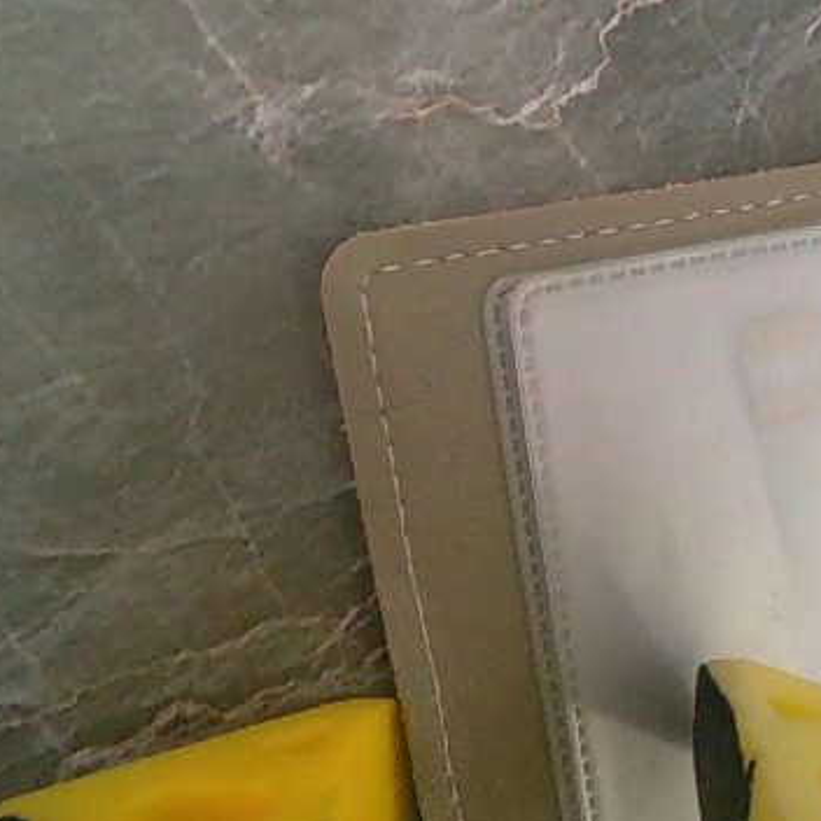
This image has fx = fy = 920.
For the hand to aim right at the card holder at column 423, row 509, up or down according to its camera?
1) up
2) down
1)

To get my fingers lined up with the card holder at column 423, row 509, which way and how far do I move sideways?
left 1.2 cm

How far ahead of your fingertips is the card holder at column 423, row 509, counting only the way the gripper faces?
0.7 cm

